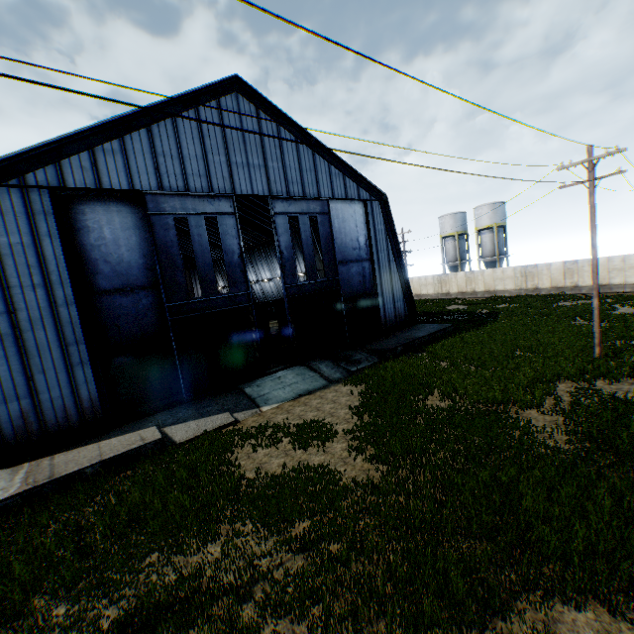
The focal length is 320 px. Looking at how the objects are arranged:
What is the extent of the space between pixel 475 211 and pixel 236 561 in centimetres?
5137

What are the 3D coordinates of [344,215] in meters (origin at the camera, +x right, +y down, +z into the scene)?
(1.97, -7.34, 22.91)

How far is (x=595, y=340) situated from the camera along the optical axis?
49.1ft

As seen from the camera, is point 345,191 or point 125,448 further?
point 345,191

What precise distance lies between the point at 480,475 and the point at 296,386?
1064cm

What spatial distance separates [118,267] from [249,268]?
33008mm

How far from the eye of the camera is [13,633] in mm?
5973

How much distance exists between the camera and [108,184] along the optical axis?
14.3 metres

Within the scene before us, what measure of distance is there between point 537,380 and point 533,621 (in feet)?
35.9

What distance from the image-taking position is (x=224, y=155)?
17.5 m

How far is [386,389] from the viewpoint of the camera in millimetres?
15102

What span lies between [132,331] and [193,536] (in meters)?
10.6

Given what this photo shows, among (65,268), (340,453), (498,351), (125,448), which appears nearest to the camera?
(340,453)

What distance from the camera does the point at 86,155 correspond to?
13820mm

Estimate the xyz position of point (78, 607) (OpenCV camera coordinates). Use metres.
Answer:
(-4.79, 5.84, 6.37)

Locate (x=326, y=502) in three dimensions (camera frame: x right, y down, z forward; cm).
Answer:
(25, 489, 835)

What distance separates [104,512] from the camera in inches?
358

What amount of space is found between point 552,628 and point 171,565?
714cm

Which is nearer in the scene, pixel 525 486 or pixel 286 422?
pixel 525 486

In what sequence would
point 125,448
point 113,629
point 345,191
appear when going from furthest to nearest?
point 345,191, point 125,448, point 113,629

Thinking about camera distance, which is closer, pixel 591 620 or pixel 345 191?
pixel 591 620

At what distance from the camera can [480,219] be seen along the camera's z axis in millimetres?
46062

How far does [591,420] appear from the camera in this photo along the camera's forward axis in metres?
9.92
